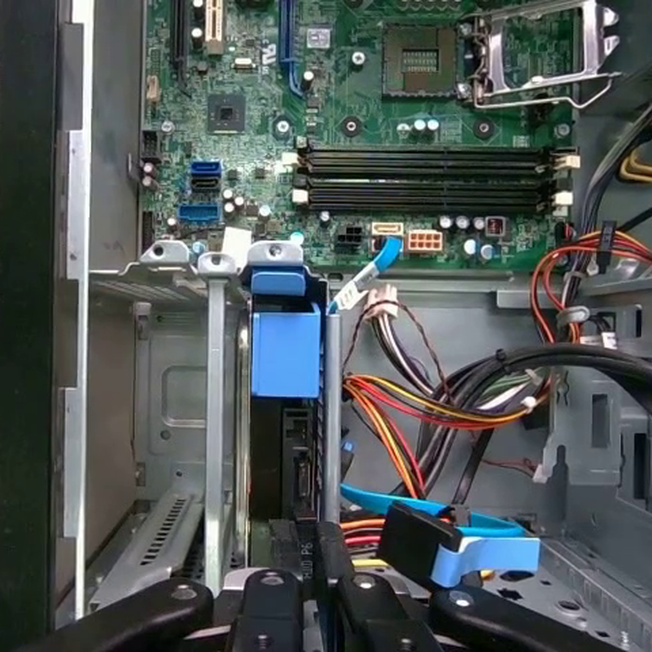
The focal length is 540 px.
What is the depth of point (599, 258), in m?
0.264
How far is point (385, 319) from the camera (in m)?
0.299
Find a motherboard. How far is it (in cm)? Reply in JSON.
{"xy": [318, 125], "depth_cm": 30.8}
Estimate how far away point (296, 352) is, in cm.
16.7
